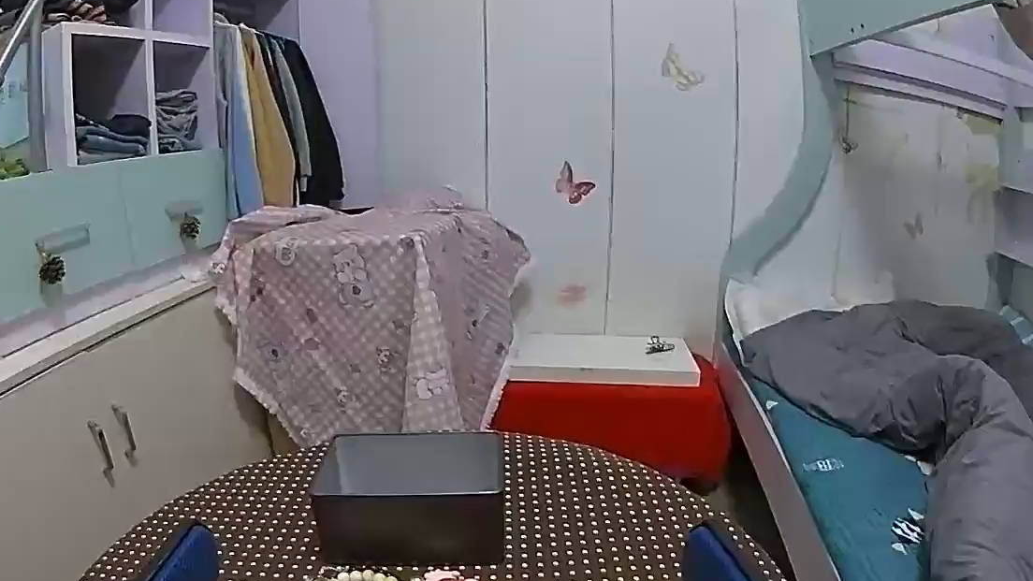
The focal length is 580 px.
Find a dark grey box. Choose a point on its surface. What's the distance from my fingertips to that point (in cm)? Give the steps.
Where the fingertips would meet: pixel (452, 524), depth ≈ 12.9 cm
Dark grey box: pixel (414, 499), depth ≈ 40.4 cm
Ahead = object depth - fingertip depth = 40.4 - 12.9 = 27.5 cm
Right of the fingertips ≈ -2.4 cm
Down from the fingertips ≈ 5.9 cm
Total distance = sqrt(ahead^2 + right^2 + down^2) = sqrt(27.5^2 + (-2.4)^2 + 5.9^2) = 28.2 cm
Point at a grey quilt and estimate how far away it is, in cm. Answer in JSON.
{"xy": [919, 389], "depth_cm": 89.9}
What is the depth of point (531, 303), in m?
1.876
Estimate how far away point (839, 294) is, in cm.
157.5
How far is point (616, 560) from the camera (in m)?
0.415
